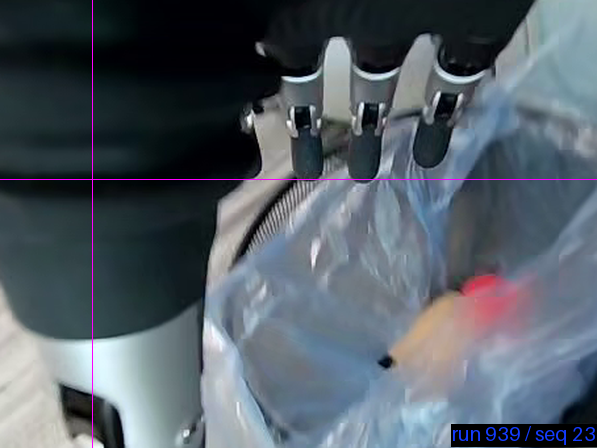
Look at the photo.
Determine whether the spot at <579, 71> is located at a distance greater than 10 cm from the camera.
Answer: yes
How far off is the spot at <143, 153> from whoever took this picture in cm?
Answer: 5.0 cm
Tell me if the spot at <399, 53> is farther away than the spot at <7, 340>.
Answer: no
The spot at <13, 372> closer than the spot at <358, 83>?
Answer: no
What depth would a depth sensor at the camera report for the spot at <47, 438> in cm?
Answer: 58.7 cm
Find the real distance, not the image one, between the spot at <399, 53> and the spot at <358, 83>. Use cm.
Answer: 2.1 cm
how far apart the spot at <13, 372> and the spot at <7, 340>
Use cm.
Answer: 8.0 cm
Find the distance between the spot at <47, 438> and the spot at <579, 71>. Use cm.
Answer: 74.4 cm
